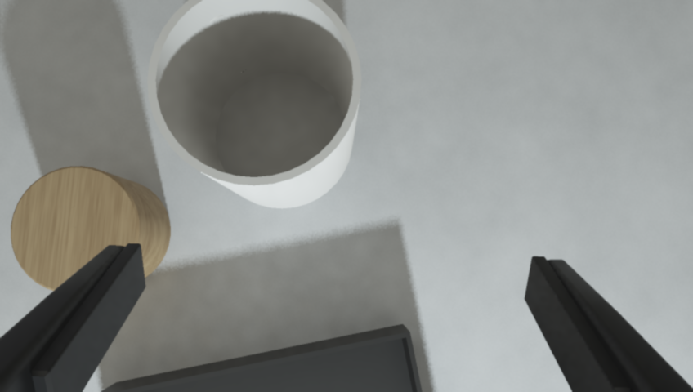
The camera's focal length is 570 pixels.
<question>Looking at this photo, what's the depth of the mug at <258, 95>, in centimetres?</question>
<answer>31.3 centimetres.</answer>
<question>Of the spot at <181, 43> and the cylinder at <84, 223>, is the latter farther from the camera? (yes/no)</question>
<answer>Yes.</answer>
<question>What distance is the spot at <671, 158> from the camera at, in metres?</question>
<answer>0.318 metres.</answer>
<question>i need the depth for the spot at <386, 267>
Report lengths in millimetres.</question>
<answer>309 millimetres.</answer>
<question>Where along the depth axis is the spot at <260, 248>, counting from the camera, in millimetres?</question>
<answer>309 millimetres.</answer>
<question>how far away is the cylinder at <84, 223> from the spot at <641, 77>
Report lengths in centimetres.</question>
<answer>30.0 centimetres.</answer>
